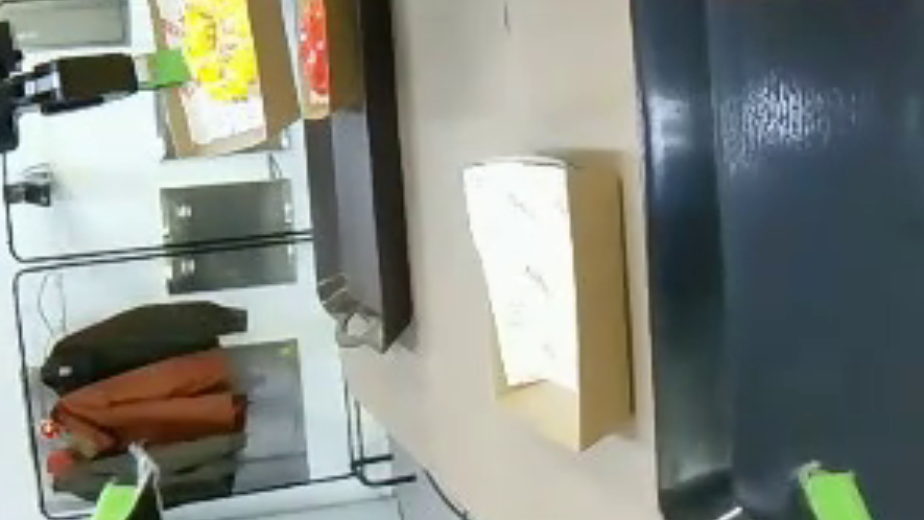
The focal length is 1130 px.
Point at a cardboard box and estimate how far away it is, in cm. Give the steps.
Location: (543, 327)
Edges: (539, 157), (562, 447)
Span in the image = √((562 − 539)² + (447 − 157)²) = 291 px
True span ≈ 15.5 cm
Depth = focal length × true span / span in the image = 1130 × 15.5 / 291 = 60.2 cm
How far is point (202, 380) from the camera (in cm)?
407.0
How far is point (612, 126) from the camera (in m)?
0.56
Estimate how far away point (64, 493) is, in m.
3.96
